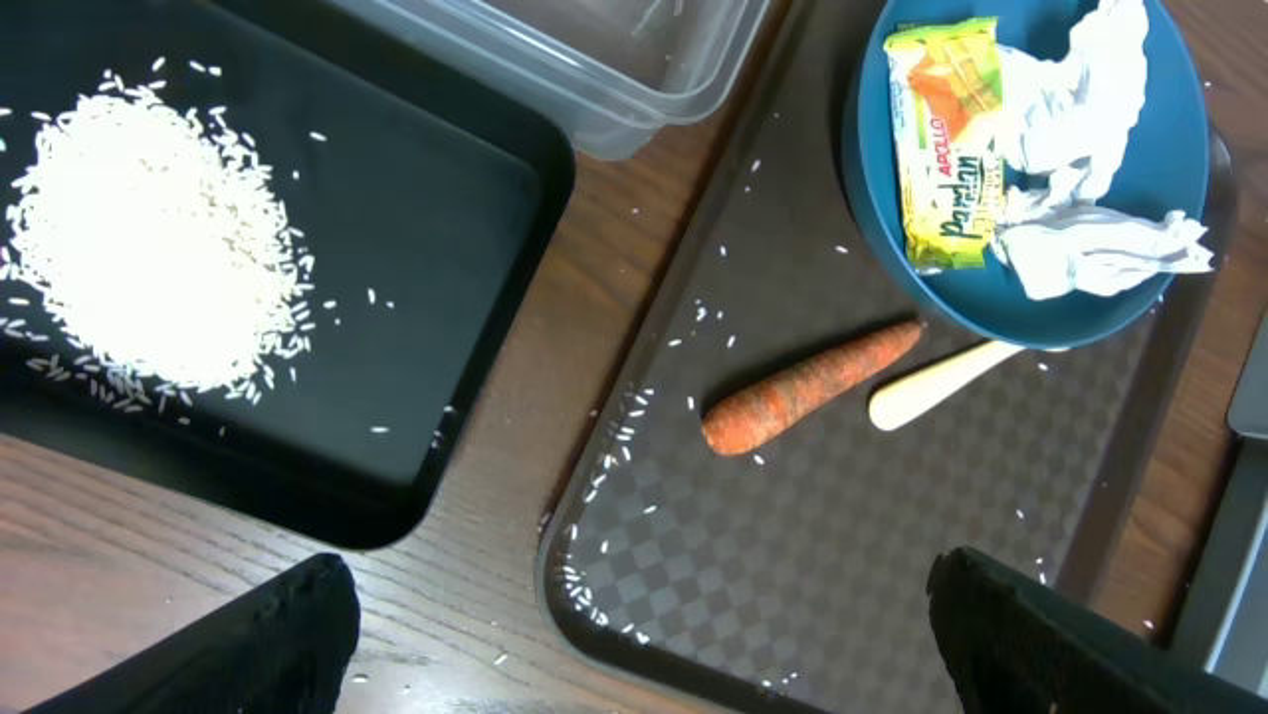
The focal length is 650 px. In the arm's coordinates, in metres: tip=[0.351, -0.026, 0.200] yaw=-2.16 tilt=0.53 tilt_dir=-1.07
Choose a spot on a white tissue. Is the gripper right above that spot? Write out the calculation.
White tissue: at (1094, 250)
Going straight down, the gripper lands at: (518, 434)
Gap right in the image: about 0.281 m
Gap up in the image: about 0.091 m
Image right, in the arm's axes = (cos(yaw), sin(yaw)) = (cos(-2.16), sin(-2.16)) = (-0.556, -0.831)
Image up, in the arm's axes = (-sin(yaw), cos(yaw)) = (0.831, -0.556)
Move = gap right * image right + gap up * image up = 0.281 * (-0.556, -0.831) + 0.091 * (0.831, -0.556) = (-0.081, -0.284) m
Target = tip + move = (0.351, -0.026) + (-0.081, -0.284) = (0.270, -0.310) m
Distance to move = sqrt((-0.081)^2 + (-0.284)^2) = 0.295 m
Lined up (within 0.02 m)? 0.295 >= 0.02, so no
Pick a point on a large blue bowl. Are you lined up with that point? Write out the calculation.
Large blue bowl: at (1160, 181)
Going straight down, the gripper lands at: (518, 434)
Gap right in the image: about 0.327 m
Gap up in the image: about 0.131 m
Image right, in the arm's axes = (cos(yaw), sin(yaw)) = (cos(-2.16), sin(-2.16)) = (-0.556, -0.831)
Image up, in the arm's axes = (-sin(yaw), cos(yaw)) = (0.831, -0.556)
Move = gap right * image right + gap up * image up = 0.327 * (-0.556, -0.831) + 0.131 * (0.831, -0.556) = (-0.073, -0.345) m
Target = tip + move = (0.351, -0.026) + (-0.073, -0.345) = (0.278, -0.371) m
Distance to move = sqrt((-0.073)^2 + (-0.345)^2) = 0.353 m
Lined up (within 0.02 m)? 0.353 >= 0.02, so no
